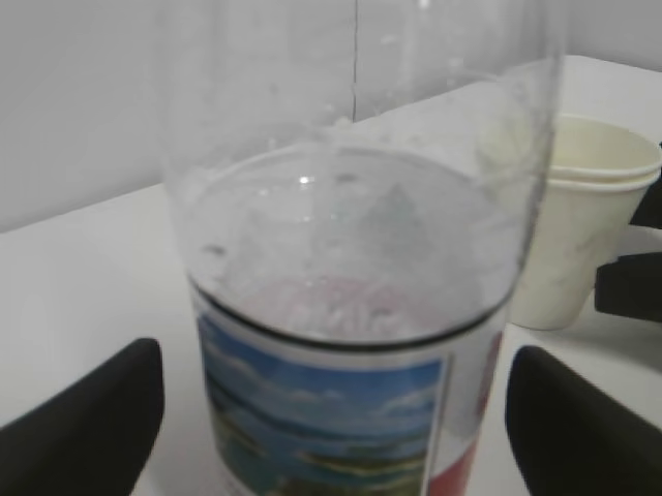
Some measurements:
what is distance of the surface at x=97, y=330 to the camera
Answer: 22.6 centimeters.
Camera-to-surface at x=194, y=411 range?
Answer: 19.7 centimeters.
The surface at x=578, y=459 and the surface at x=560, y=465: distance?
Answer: 0.7 centimeters.
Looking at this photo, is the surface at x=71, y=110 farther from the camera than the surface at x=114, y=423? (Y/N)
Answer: Y.
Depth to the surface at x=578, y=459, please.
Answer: 8.9 centimeters.
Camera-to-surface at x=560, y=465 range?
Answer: 9.5 centimeters.
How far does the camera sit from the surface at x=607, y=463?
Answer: 8.0 centimeters.
